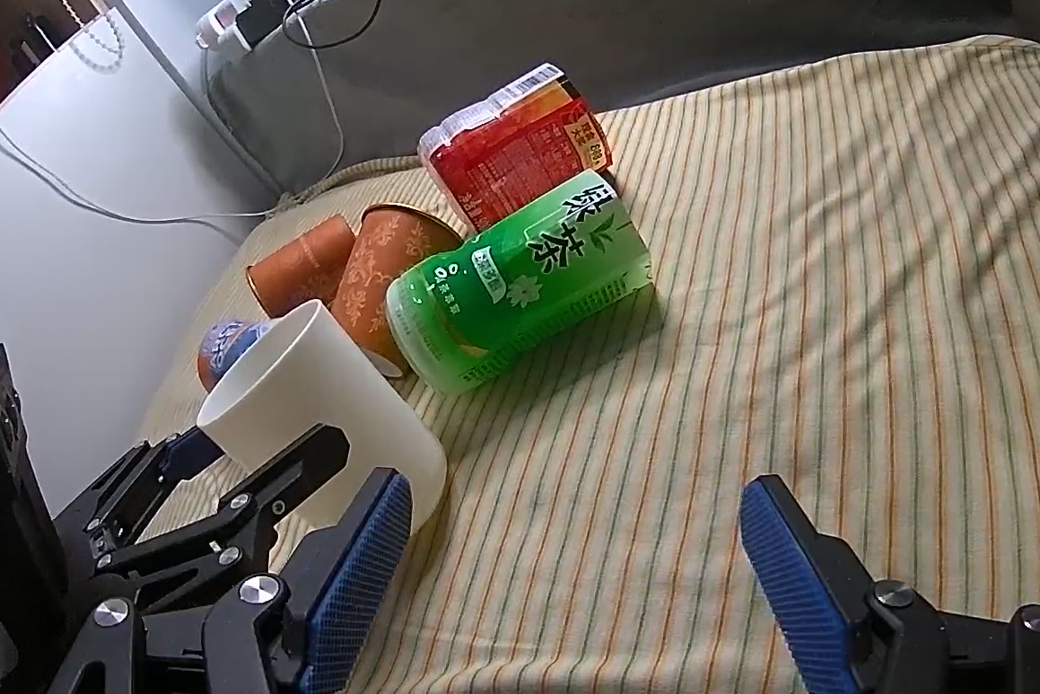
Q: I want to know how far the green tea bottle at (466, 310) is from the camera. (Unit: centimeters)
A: 23.4 centimeters
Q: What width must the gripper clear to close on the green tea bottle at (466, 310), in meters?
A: 0.056 meters
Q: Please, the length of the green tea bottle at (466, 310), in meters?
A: 0.114 meters
